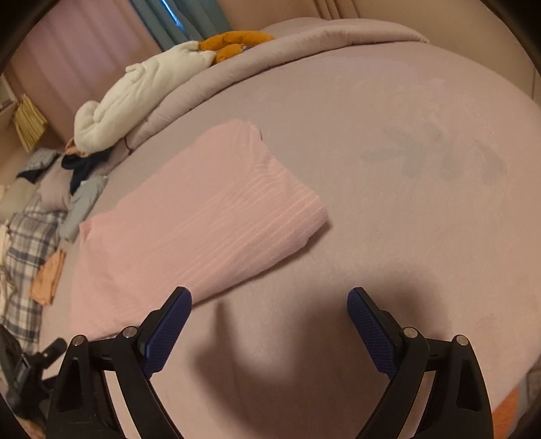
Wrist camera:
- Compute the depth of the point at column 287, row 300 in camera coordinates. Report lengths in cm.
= 12.7
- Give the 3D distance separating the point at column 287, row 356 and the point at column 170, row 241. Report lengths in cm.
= 14.8
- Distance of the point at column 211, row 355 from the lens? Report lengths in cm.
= 12.4
